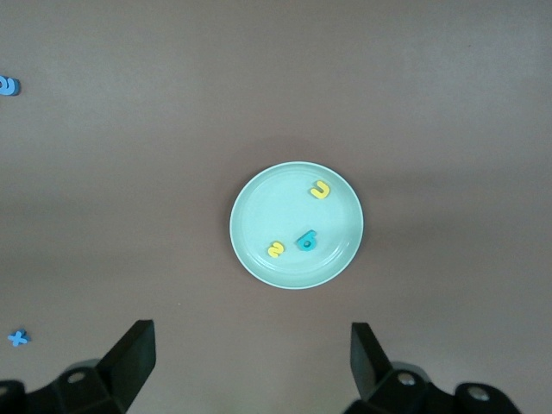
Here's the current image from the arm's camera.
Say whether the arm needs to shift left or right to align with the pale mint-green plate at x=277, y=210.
Right.
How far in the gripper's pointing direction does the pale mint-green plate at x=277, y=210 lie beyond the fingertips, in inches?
Roughly 13.7 in.
